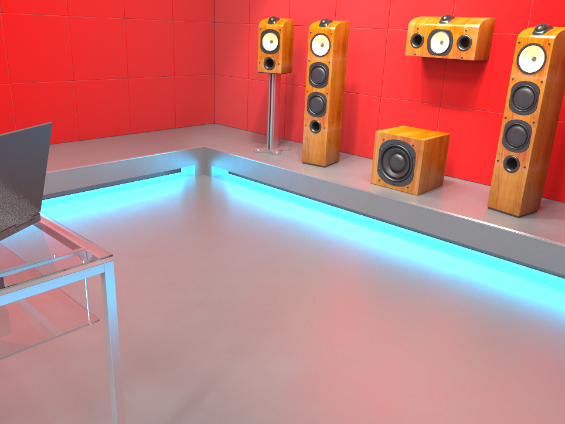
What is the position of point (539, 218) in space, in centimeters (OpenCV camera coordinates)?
(148, 4, 300)

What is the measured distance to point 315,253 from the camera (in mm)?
3017

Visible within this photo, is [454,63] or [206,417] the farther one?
[454,63]

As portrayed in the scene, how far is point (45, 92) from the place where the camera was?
4.12m

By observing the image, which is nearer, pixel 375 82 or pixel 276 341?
pixel 276 341

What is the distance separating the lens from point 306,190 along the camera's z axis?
373cm

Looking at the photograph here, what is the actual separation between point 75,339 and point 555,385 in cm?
188

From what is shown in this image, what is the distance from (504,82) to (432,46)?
527 millimetres

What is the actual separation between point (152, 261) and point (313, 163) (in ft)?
5.21

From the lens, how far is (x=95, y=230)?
126 inches

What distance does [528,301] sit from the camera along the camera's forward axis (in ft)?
8.47

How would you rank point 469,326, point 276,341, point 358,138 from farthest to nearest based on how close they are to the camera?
point 358,138 > point 469,326 > point 276,341

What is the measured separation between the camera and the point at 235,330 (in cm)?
222

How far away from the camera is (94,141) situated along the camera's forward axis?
4444 mm

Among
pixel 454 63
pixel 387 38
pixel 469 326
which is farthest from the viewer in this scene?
pixel 387 38

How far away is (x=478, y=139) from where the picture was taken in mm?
3598

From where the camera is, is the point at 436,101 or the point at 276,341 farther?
the point at 436,101

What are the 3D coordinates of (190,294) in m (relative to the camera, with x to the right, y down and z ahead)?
(-0.44, 0.40, 2.50)

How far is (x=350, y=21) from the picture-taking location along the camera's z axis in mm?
4084

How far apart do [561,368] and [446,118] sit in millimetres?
2098

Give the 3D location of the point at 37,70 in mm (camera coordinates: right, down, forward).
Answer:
(-1908, -1103, 4026)

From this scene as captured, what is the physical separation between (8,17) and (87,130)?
3.40ft

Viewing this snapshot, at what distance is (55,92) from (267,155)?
178cm
